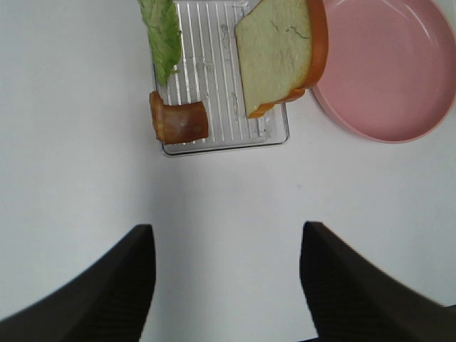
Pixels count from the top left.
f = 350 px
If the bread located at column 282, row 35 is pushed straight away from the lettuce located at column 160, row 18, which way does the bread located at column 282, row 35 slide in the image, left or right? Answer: Right
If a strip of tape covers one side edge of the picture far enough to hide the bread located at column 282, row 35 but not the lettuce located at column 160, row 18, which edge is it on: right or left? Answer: Right
